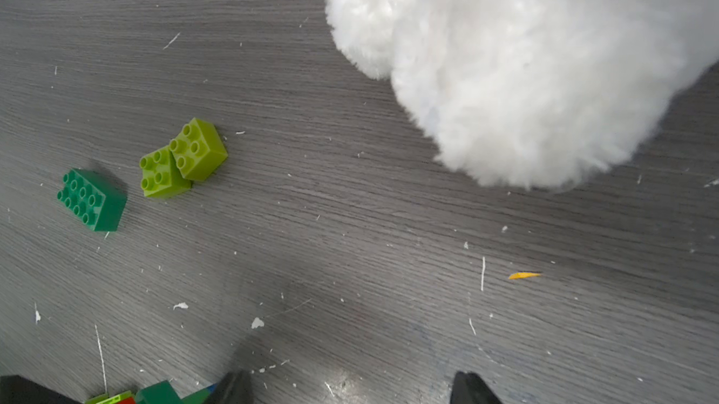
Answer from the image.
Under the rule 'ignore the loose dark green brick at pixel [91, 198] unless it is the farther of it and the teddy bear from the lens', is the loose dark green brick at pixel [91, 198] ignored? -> No.
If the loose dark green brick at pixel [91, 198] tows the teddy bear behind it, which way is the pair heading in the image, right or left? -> Left.
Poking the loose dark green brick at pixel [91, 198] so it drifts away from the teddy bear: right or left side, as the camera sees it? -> Right.
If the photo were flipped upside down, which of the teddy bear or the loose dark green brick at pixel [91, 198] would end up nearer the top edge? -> The loose dark green brick.
